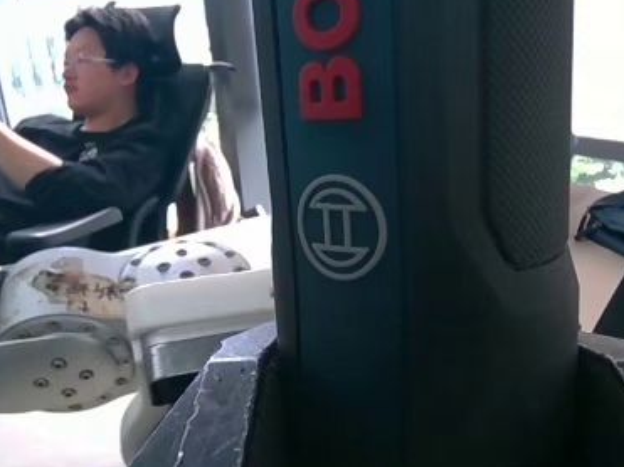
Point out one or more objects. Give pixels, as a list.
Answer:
- seated person [54,157]

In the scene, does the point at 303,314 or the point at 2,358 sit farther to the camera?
the point at 2,358

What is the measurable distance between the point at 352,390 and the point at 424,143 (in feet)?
0.09

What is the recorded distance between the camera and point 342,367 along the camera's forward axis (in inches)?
2.88

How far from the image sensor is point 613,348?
77 mm

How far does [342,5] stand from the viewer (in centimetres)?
6.6

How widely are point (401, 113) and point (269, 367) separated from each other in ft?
0.11

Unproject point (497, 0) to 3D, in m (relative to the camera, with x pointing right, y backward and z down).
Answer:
(0.018, -0.063, -0.022)

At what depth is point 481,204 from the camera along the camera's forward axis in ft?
0.21

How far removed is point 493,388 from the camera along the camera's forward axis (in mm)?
69

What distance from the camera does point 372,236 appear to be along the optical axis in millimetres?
68

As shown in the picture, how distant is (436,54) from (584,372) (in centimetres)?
4.2

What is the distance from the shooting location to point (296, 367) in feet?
0.25

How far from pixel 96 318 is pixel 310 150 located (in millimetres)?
222

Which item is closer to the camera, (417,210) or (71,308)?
(417,210)

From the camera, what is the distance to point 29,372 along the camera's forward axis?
0.27m

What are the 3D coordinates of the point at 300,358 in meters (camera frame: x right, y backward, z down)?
(-0.001, -0.077, 0.015)
